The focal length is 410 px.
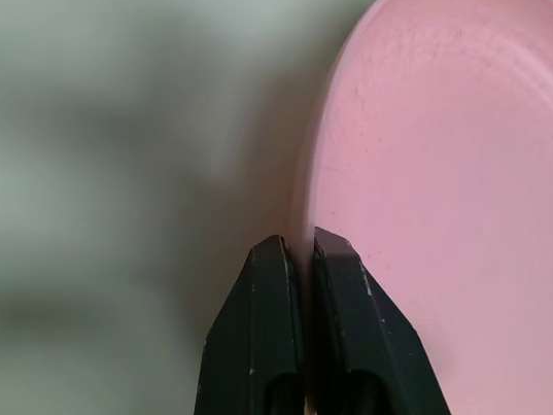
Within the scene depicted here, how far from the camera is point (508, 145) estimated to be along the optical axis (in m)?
0.17

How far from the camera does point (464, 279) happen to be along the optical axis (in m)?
0.14

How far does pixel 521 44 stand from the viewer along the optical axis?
172 millimetres

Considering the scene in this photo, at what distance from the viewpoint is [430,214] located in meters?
0.14

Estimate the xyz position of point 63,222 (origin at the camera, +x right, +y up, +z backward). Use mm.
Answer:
(-56, -4, -104)

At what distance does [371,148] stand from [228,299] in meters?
0.08

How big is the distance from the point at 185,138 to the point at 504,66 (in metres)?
0.14

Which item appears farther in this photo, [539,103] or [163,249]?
[539,103]

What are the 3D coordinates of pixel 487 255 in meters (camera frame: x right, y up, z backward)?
(0.078, -0.018, -0.153)

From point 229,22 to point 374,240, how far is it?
9.1 cm

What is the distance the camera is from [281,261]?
0.08m

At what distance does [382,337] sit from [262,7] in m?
0.13

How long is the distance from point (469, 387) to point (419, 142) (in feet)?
0.28

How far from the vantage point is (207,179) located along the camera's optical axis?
0.408 ft

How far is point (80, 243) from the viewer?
0.343 feet

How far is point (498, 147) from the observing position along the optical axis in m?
0.17

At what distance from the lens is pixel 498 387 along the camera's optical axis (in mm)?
149

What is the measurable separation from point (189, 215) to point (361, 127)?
5.9cm

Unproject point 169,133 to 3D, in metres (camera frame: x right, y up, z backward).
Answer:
(-0.033, 0.023, -0.123)

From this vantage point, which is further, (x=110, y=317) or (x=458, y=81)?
(x=458, y=81)

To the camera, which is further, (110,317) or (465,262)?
(465,262)
